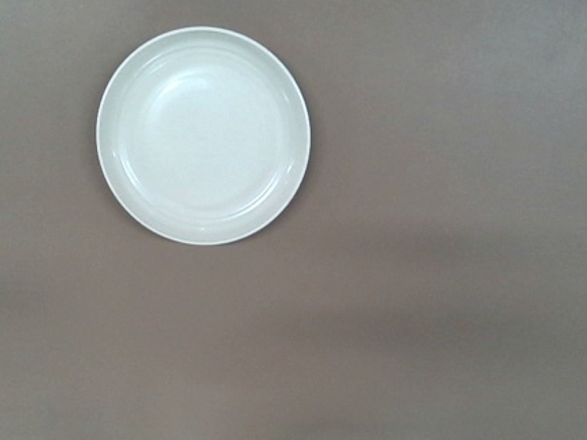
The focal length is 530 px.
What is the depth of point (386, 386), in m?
0.60
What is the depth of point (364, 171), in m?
0.53
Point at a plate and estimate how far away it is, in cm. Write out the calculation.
Pixel: (204, 122)
Edge pixels: (203, 28), (203, 243)
Size in pixels = 243 - 28 = 215 px
True size ≈ 19.8 cm
Depth = focal length · true size / size in pixels = 530 · 19.8 / 215 = 48.8 cm
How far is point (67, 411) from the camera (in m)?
0.61
